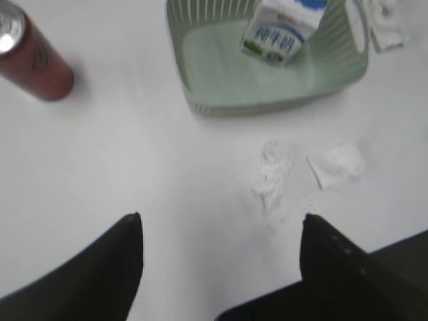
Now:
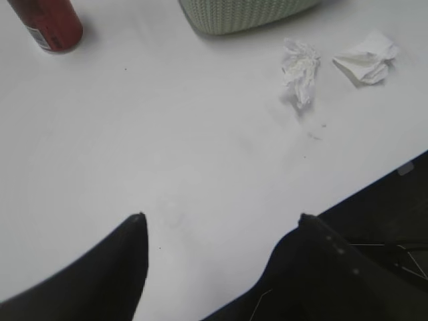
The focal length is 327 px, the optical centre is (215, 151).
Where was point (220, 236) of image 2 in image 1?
[174, 306]
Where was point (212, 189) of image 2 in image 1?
[175, 264]
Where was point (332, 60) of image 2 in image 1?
[306, 158]
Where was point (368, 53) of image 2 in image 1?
[337, 163]
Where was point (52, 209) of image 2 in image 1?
[34, 260]
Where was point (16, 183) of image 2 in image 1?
[2, 229]
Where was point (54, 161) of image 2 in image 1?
[38, 213]
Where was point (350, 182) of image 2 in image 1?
[289, 276]
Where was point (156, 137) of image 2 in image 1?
[135, 205]
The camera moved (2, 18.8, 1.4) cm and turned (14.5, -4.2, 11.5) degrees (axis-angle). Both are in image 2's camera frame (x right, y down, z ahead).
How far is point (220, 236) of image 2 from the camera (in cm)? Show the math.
Match in image 1: (174, 306)
Lens distortion: small
With the camera's turn undone = (174, 306) rotated by (-14.5, 4.2, -11.5) degrees = (239, 427)
Shift in y = 427 - 236 = 191 px
Pixels from centre = 427 - 151 = 276 px
Depth = (focal length · move down - pixels from centre · move ahead) / shift = (327 · 18.8 - 276 · 1.4) / 191 = (6147.6 - 386.4) / 191 = 5761.2 / 191 = 30.2 cm
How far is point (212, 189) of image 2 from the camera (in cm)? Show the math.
Match in image 1: (175, 264)
Lens distortion: small
With the camera's turn undone = (175, 264) rotated by (-14.5, 4.2, -11.5) degrees = (231, 371)
Shift in y = 371 - 189 = 182 px
Pixels from centre = 371 - 151 = 220 px
Depth = (focal length · move down - pixels from centre · move ahead) / shift = (327 · 18.8 - 220 · 1.4) / 182 = (6147.6 - 308) / 182 = 5839.6 / 182 = 32.1 cm
